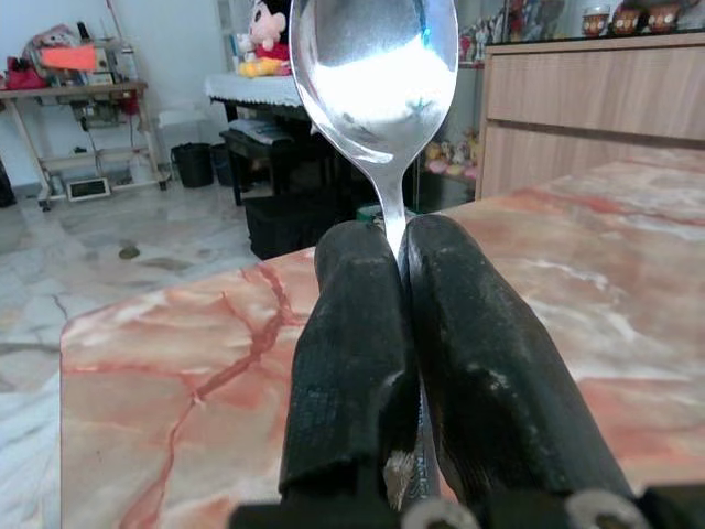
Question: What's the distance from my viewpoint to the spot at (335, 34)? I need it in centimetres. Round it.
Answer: 11 cm

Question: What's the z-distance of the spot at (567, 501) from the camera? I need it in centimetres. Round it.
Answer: 6 cm

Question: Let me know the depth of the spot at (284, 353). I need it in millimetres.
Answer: 267 mm

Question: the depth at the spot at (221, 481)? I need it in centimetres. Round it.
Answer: 19 cm

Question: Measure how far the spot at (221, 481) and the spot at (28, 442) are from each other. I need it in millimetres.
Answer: 1322 mm

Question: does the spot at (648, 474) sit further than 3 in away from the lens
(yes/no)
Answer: yes

